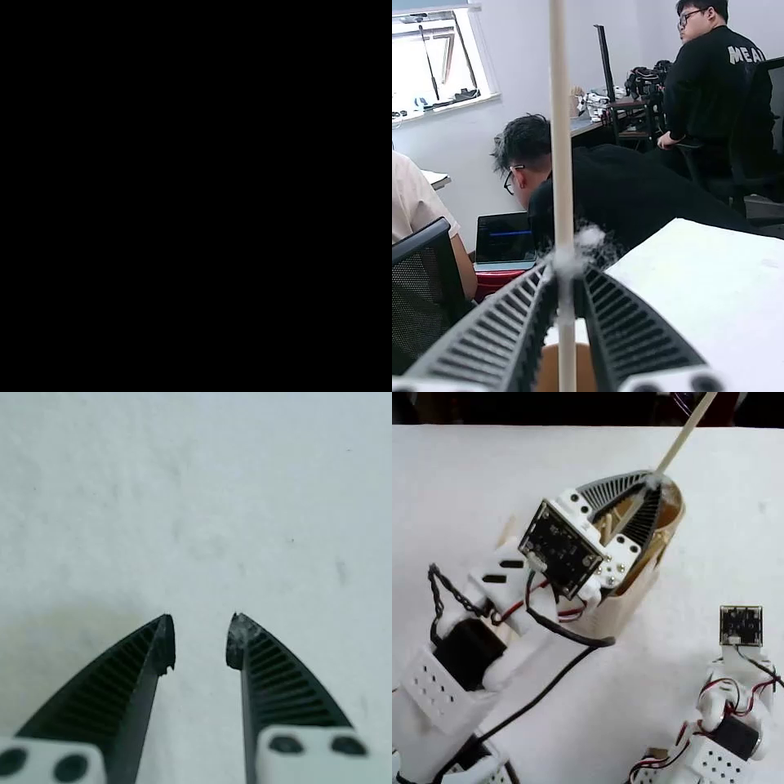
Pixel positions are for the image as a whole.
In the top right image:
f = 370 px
**How much more distant from the viewpoint is the spot at pixel x=715, y=326 than the spot at pixel x=665, y=354? Use meters. Return JSON.**
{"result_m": 0.41}

**How much more distant from the viewpoint is the spot at pixel x=624, y=35 than the spot at pixel x=630, y=76? Use meters. Return JSON.**
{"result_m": 0.81}

**Tell me if the spot at pixel x=647, y=99 is nearer to the camera than 1.1 m. Return JSON.**
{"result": false}

**Estimate how far from the lens the spot at pixel x=609, y=100 is. Use meters. Return JSON.**
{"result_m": 2.22}

**Is the spot at pixel x=473, y=136 more distant from the camera than 5.4 m? Return JSON.**
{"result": false}

**Could you work out the distance between the spot at pixel x=715, y=326 and the spot at pixel x=473, y=136? Use meters. Return JSON.**
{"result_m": 2.00}

